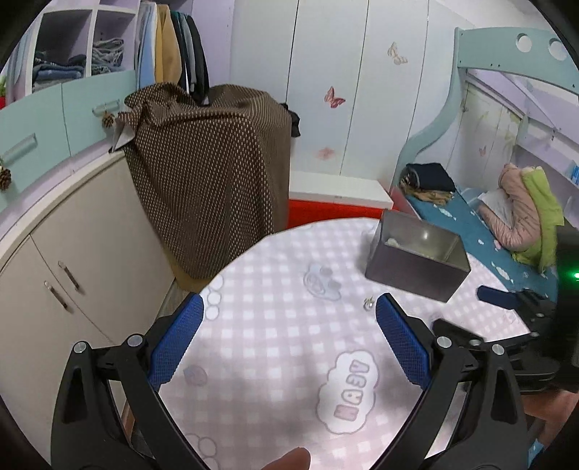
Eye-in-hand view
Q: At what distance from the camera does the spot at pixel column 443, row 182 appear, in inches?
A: 42.9 in
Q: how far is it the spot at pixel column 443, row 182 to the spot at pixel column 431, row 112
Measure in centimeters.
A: 47.1 cm
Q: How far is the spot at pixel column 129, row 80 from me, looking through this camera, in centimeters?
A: 51.0 cm
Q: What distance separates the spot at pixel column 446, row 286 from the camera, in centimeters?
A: 24.6 cm
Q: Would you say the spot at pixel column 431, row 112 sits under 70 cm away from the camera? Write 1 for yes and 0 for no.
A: 0
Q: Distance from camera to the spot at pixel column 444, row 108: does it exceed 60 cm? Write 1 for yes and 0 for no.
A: 1
